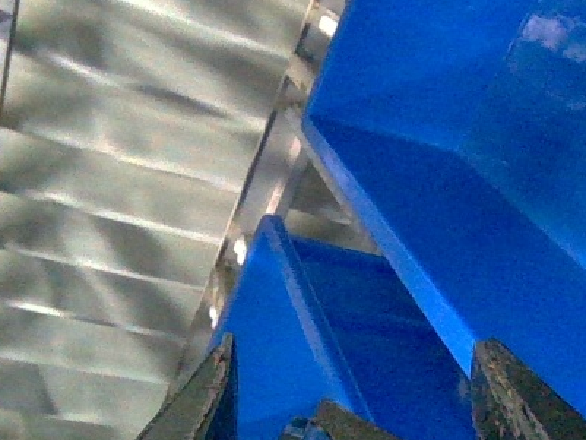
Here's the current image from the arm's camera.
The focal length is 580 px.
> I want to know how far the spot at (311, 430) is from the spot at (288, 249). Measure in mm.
Around 503 mm.
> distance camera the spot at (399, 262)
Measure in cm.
I'd say 38.4 cm.
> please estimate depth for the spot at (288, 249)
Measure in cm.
Maybe 58.3 cm.
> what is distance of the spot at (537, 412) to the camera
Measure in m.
0.075 m or so.
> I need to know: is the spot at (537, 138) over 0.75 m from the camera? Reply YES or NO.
NO.
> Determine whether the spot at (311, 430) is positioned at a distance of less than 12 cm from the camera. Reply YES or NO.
YES.
